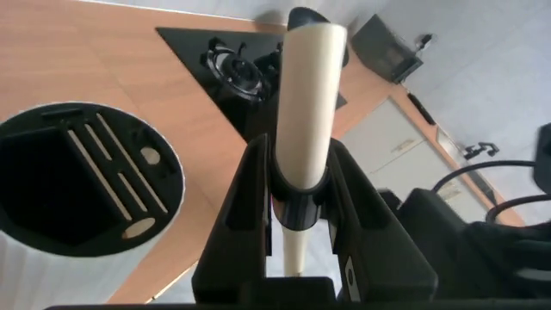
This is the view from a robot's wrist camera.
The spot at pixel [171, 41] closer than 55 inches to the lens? yep
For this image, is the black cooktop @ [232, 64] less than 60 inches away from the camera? yep
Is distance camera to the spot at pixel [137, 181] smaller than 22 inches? yep
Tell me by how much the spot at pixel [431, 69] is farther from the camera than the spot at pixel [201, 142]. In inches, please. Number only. 50.9
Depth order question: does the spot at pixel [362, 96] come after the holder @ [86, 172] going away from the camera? yep
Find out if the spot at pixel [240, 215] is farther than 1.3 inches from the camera yep
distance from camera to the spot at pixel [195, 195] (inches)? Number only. 19.7
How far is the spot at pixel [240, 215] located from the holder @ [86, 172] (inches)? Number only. 7.7
